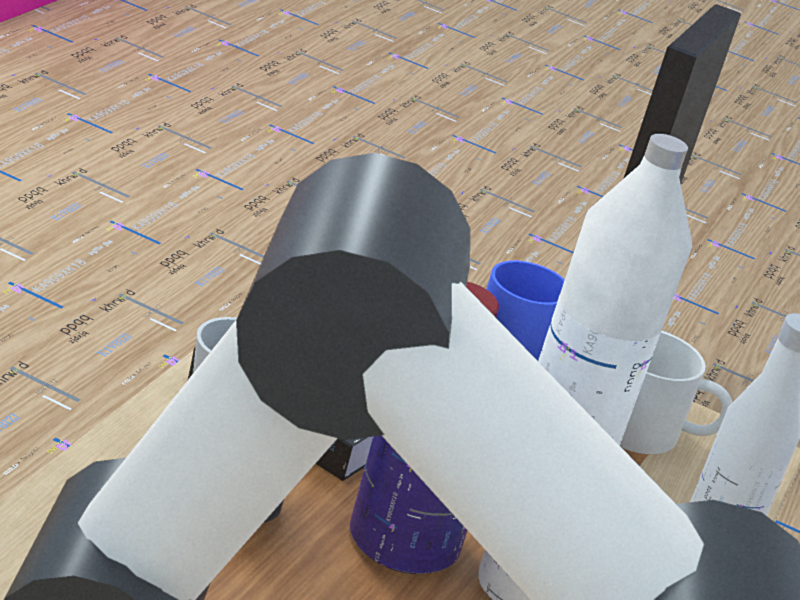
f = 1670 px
From the lens, the bottle seen at (621, 288) is about 4.3 ft away.
From the lens, the surface at (335, 348) is about 2.6 ft away.
From the lens, the surface at (654, 386) is about 4.8 ft away.
From the lens, the surface at (708, 398) is about 10.1 ft away.
From the lens, the surface at (687, 357) is about 5.0 ft away.
From the lens, the surface at (599, 250) is about 4.3 ft away.
